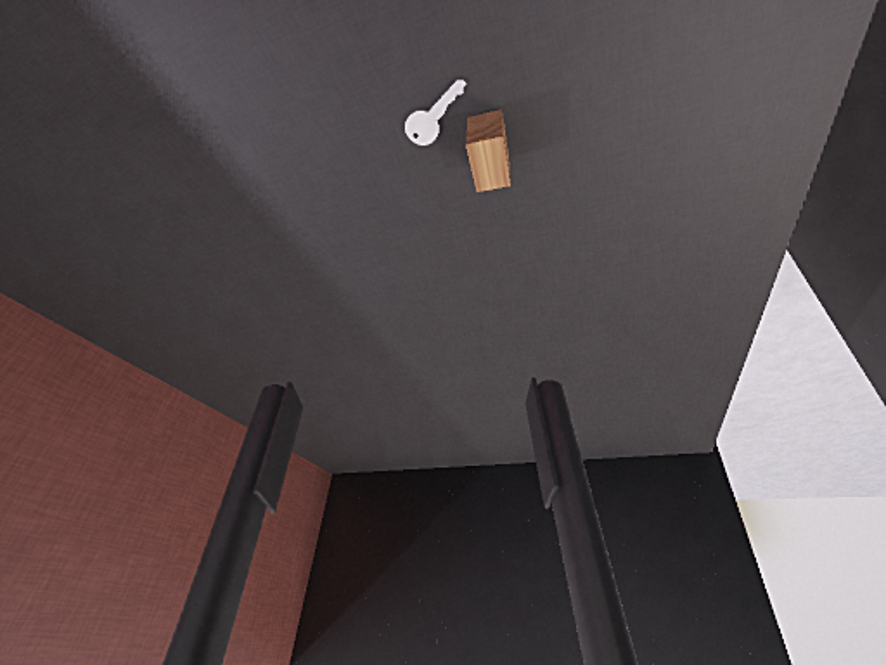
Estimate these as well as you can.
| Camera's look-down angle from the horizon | 36 deg |
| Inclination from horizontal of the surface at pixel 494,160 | 0 deg |
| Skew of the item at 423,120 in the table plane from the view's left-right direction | 47 deg |
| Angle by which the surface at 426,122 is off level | 1 deg |
